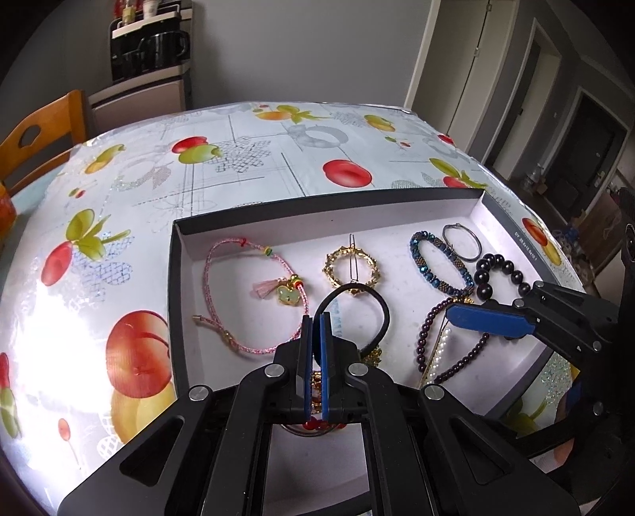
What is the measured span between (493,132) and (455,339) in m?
2.576

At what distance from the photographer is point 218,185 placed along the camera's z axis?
219 millimetres

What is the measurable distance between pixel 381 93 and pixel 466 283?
1.500 m

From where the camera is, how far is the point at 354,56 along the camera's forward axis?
3.178 feet

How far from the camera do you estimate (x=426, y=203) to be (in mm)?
200

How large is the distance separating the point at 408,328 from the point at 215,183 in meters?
0.216

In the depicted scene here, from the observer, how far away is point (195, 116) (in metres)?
0.337

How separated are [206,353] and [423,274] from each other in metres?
0.159

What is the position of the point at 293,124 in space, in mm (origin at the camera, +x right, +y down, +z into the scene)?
(-38, -215, 335)

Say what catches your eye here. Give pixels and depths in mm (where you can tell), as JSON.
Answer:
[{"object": "shallow dark-rimmed box", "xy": [318, 201], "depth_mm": 160}, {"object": "black hair tie", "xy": [382, 303]}, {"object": "gold crown clip", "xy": [351, 268], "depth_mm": 172}, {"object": "pink cord bracelet", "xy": [254, 294]}, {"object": "fruit-print tablecloth", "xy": [278, 159], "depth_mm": 260}]

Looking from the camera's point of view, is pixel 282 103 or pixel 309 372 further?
pixel 282 103

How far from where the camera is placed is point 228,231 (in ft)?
0.493

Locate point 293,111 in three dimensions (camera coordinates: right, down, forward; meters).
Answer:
(-0.044, -0.270, 0.376)

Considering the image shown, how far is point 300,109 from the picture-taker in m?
0.386

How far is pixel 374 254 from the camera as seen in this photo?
18.4 cm

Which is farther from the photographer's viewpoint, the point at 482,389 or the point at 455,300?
the point at 455,300

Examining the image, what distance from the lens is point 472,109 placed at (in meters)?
1.529

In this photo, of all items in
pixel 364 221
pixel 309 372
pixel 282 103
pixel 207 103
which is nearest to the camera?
pixel 309 372
